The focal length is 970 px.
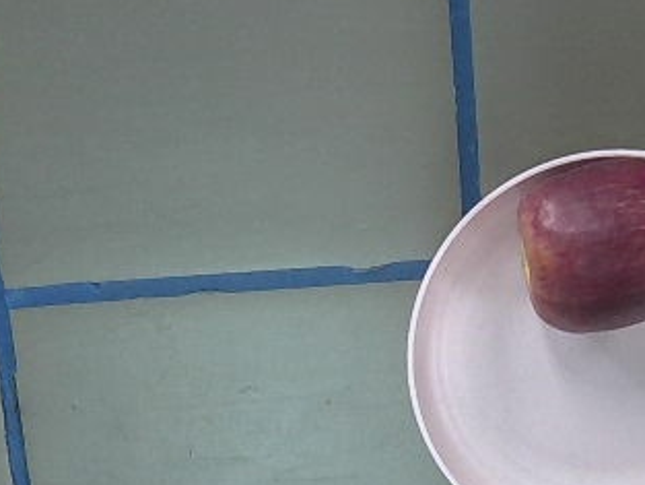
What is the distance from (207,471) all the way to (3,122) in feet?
0.652

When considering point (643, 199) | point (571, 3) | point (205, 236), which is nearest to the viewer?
point (643, 199)

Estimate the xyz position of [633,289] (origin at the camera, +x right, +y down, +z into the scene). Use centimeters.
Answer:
(12.8, 1.9, 38.6)

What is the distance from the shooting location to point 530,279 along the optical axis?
16.18 inches

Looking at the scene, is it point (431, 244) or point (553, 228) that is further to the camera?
point (431, 244)

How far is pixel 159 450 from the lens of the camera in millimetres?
503

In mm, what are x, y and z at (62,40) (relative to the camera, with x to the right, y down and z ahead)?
(-123, -96, 493)

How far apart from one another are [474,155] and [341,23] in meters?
0.090

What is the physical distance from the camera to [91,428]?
50.6 cm

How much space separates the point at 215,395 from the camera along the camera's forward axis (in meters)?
0.497

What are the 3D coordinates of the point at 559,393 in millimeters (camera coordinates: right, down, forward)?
(118, 75, 468)

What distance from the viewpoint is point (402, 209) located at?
1.567 feet

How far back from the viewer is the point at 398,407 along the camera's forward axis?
1.592 ft

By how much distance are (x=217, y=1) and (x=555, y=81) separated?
0.545ft

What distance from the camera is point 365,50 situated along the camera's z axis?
0.475 metres

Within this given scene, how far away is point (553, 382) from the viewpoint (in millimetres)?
468

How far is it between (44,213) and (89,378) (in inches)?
3.34

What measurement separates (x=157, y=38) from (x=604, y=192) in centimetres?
22.9

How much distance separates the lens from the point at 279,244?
1.597ft

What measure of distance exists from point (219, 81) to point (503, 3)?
14.2 cm

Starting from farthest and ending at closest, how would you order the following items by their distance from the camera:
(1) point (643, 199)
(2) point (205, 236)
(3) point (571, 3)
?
(2) point (205, 236), (3) point (571, 3), (1) point (643, 199)

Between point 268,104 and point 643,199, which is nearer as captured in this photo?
point 643,199

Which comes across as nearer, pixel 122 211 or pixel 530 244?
pixel 530 244
